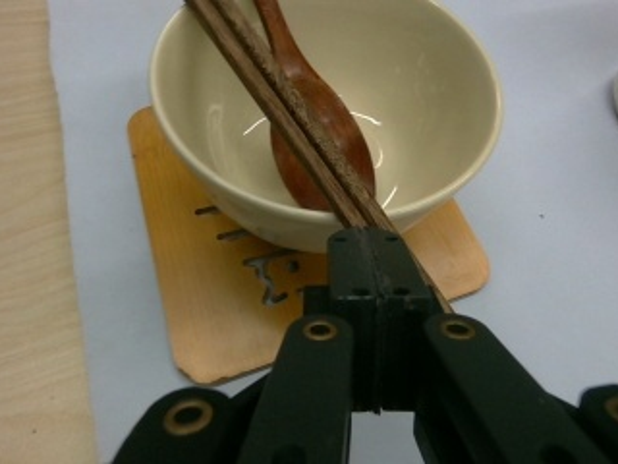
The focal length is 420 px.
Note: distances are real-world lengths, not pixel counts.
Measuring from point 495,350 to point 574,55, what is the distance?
0.922ft

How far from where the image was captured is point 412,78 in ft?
0.604

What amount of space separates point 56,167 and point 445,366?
228mm

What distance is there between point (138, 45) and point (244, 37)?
138 mm

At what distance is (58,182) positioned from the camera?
218 millimetres

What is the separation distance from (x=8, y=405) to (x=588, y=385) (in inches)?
9.31

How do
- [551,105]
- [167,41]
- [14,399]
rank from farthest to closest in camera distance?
[551,105] > [14,399] > [167,41]

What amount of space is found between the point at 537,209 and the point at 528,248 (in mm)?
25

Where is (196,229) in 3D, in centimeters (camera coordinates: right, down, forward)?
(-4.9, -0.1, 18.6)

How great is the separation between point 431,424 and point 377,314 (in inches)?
0.81

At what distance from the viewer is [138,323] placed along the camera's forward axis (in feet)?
0.556

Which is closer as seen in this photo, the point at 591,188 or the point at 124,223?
the point at 124,223

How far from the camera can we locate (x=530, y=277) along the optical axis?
189 millimetres

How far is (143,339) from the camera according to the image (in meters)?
0.167

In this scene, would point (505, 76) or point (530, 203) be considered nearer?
point (530, 203)

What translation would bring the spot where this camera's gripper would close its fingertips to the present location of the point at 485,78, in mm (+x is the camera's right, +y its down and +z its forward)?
(50, -64, 40)

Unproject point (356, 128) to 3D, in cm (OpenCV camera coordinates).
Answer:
(2.0, -4.4, 17.6)

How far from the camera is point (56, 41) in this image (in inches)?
9.40

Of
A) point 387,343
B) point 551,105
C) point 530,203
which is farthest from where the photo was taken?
point 551,105

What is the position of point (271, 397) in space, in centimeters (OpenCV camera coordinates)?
(-0.5, 2.2, 5.6)

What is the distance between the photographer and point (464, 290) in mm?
179

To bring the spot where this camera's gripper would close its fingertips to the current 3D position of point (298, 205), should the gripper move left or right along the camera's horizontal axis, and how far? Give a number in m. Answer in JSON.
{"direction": "left", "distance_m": 0.020}

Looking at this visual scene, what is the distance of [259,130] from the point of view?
0.640 ft

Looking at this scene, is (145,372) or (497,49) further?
(497,49)

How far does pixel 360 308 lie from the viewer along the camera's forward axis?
77 millimetres

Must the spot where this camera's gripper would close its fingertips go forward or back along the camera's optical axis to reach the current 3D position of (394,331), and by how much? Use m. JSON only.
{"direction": "back", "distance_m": 0.035}

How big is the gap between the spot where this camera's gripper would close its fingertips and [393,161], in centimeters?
9.4
